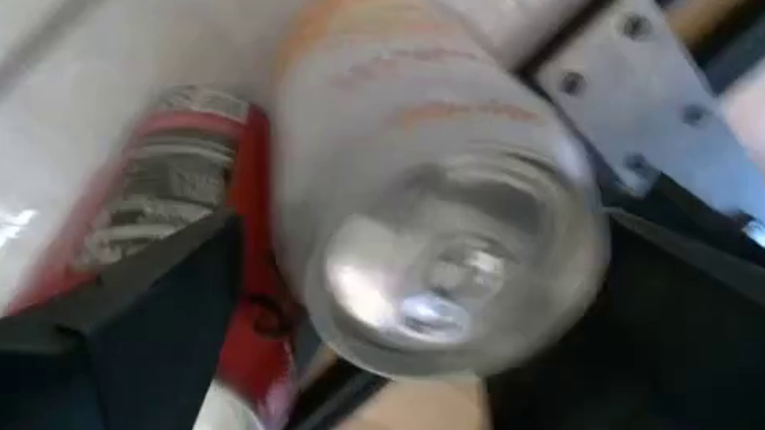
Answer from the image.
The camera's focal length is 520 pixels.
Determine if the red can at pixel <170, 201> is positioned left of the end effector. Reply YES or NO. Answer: YES
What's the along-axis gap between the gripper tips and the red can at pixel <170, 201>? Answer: Roughly 17mm.
